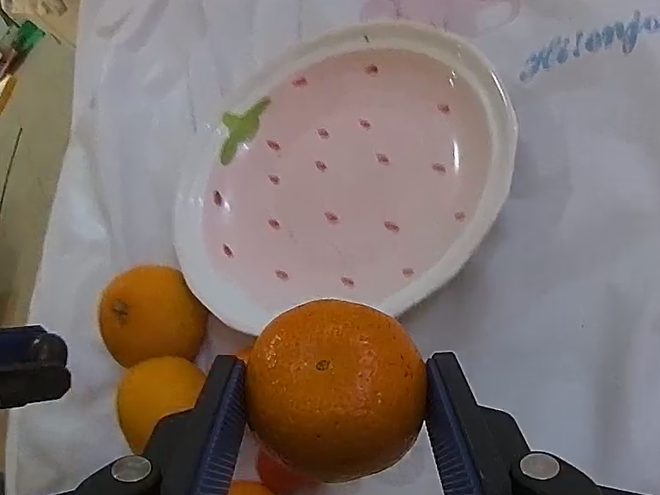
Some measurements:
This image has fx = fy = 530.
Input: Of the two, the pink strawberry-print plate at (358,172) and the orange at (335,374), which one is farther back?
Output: I'd go with the pink strawberry-print plate.
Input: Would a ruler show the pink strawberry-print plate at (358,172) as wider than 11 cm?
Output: Yes.
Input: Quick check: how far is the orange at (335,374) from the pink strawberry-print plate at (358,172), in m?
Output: Somewhere around 0.203 m.
